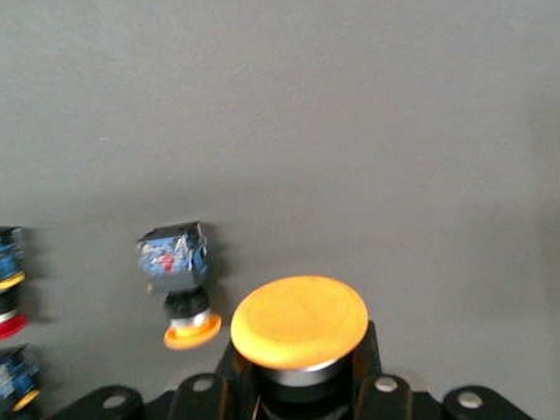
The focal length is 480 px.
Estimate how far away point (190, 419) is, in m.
0.103
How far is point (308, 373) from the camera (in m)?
0.127
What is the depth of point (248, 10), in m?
0.298
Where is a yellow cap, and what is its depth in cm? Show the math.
Pixel: (297, 323)
Edge pixels: (232, 336), (366, 309)
Apparent size = sqrt((366 - 232)^2 + (336 - 309)^2) = 137 px
Real size ≈ 3.9 cm
Depth = focal length * real size / apparent size = 480 * 3.9 / 137 = 13.7 cm
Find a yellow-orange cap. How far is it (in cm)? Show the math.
Pixel: (181, 338)
Edge pixels: (164, 343), (220, 325)
Apparent size = sqrt((220 - 164)^2 + (343 - 325)^2) = 59 px
Real size ≈ 3.9 cm
Depth = focal length * real size / apparent size = 480 * 3.9 / 59 = 31.7 cm
